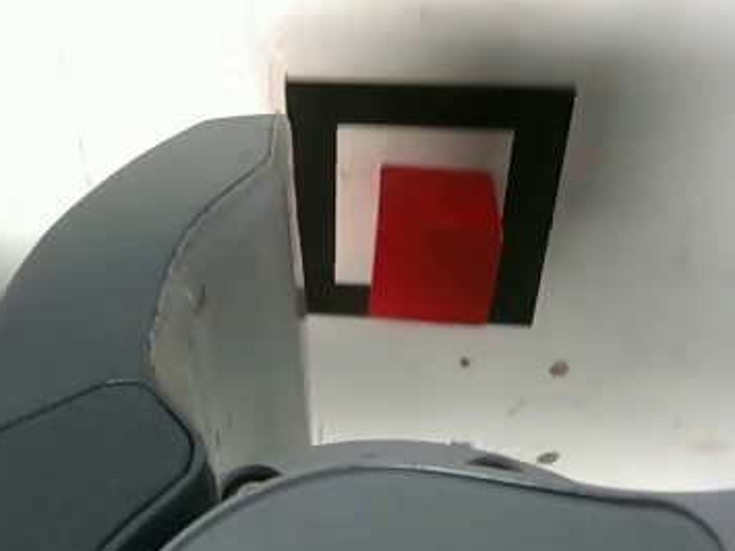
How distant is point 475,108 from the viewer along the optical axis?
278mm

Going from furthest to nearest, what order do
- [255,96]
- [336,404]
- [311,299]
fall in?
[336,404]
[311,299]
[255,96]

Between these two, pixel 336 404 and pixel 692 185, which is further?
pixel 336 404

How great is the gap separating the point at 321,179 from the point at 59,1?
11.1cm

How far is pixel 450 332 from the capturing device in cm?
34.2

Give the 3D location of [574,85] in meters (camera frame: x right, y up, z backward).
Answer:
(0.068, 0.063, -0.272)

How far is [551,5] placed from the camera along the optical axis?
25.4 centimetres

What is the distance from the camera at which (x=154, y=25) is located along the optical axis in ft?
0.856

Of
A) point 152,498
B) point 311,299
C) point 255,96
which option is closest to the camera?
point 152,498

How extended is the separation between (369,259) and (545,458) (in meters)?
0.137

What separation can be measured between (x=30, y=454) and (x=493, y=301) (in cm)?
27.3

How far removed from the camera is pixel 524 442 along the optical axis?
0.381 m

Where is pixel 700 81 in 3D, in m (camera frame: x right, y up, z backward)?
(0.108, 0.063, -0.269)

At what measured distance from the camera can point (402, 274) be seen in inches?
10.59

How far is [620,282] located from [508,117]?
0.086m

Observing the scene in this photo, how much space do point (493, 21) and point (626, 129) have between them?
0.201ft

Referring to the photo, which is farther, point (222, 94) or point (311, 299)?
point (311, 299)

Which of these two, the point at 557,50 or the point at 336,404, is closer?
the point at 557,50

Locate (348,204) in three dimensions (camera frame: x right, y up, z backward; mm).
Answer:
(-7, 27, -304)

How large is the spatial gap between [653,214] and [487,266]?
0.076 metres

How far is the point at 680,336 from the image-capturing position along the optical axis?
33.8 centimetres

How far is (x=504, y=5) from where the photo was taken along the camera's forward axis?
10.02 inches

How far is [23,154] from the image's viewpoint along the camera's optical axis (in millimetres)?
294
